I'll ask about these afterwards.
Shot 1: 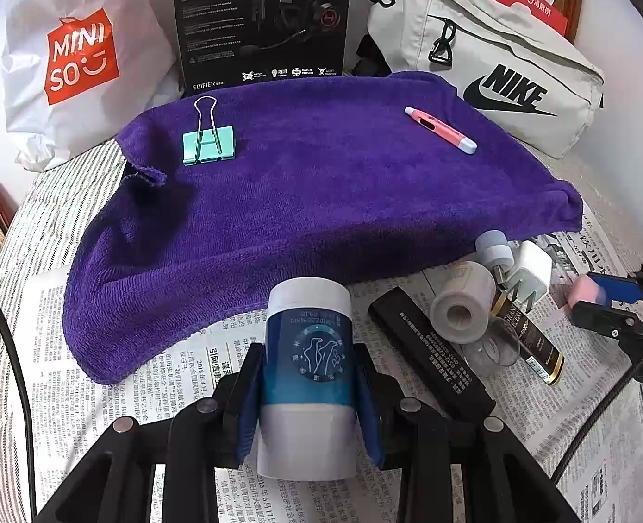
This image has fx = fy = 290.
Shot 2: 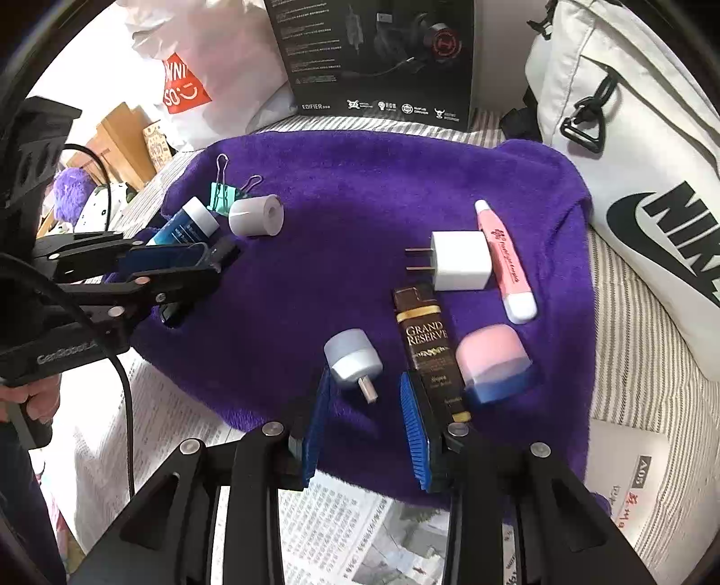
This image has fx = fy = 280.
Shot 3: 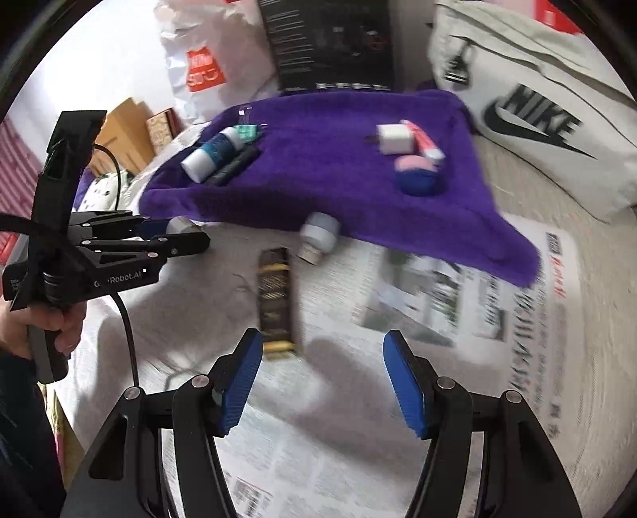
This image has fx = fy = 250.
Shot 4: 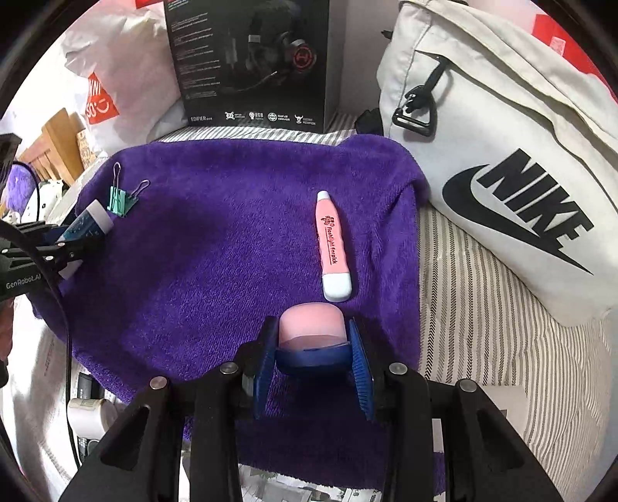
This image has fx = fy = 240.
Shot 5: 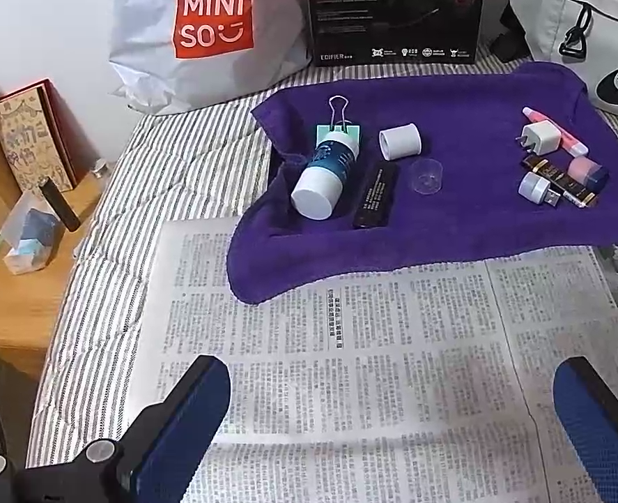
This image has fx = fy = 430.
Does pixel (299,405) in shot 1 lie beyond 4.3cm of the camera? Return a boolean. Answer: True
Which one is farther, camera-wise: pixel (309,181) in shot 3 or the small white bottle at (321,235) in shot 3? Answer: Pixel (309,181) in shot 3
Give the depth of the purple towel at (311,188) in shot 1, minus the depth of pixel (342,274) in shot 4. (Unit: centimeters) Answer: 4.8cm
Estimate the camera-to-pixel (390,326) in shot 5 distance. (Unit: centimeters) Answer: About 29.1cm
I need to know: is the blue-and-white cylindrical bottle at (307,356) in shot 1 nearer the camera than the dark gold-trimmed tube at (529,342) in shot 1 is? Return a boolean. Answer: True
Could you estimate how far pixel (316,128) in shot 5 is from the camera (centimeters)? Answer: About 42.2cm
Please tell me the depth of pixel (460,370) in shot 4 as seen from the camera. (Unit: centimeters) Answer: About 11.9cm
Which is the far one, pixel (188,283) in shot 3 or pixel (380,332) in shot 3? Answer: Pixel (188,283) in shot 3
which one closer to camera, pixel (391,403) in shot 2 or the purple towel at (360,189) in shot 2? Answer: Pixel (391,403) in shot 2
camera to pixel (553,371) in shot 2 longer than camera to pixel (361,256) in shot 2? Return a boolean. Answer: False
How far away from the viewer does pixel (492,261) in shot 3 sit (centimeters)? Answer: About 13.7cm
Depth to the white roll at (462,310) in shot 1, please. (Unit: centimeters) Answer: About 11.9cm
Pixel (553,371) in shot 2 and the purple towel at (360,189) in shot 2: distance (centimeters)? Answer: About 17.7cm
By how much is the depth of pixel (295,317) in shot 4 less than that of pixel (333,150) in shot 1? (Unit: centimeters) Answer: 10.1cm
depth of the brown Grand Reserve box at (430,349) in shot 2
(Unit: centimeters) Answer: About 12.8cm
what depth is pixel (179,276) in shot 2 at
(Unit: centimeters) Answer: About 12.1cm
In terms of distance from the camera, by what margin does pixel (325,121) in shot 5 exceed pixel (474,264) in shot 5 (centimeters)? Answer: About 11.7cm
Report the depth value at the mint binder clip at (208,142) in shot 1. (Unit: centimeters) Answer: About 19.4cm
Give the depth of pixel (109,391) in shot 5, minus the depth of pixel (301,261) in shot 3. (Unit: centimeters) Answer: 11.1cm
